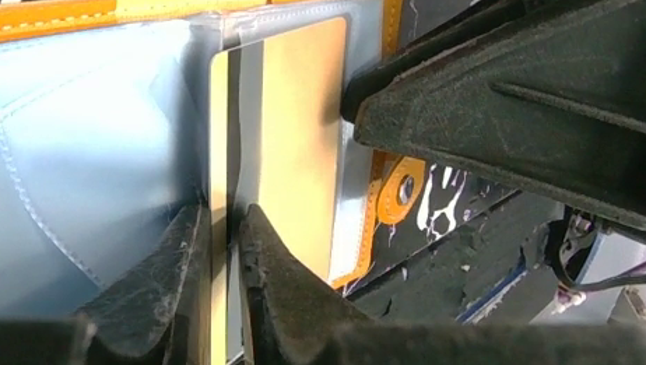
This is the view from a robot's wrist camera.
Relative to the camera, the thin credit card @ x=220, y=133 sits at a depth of 140 millimeters.
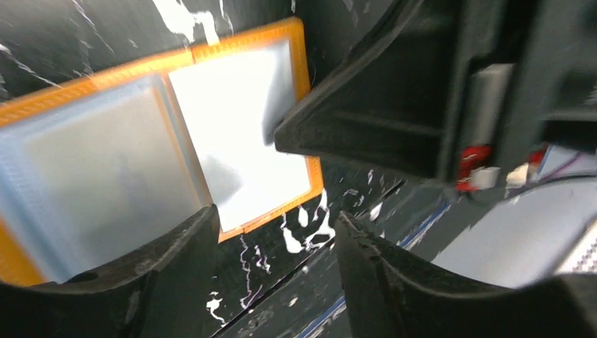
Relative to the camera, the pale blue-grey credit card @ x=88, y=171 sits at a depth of 142 millimeters.
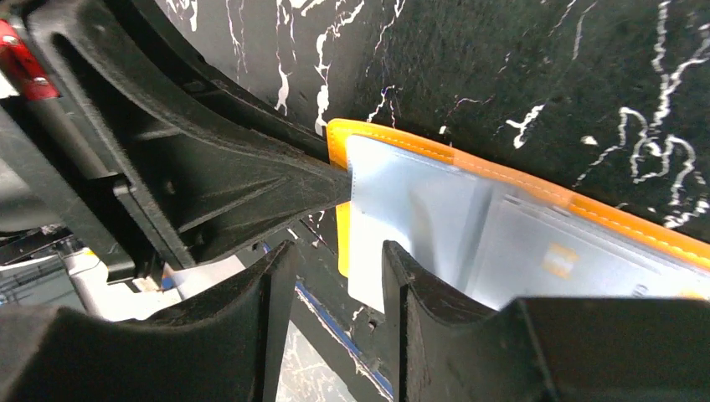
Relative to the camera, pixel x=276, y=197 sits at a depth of 158 millimeters.
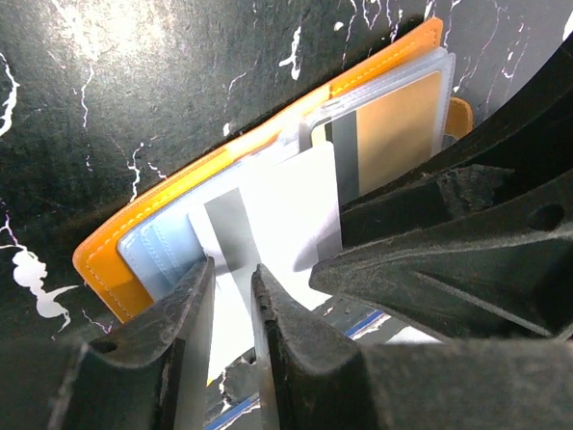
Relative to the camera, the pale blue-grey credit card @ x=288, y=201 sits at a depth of 152 millimeters.
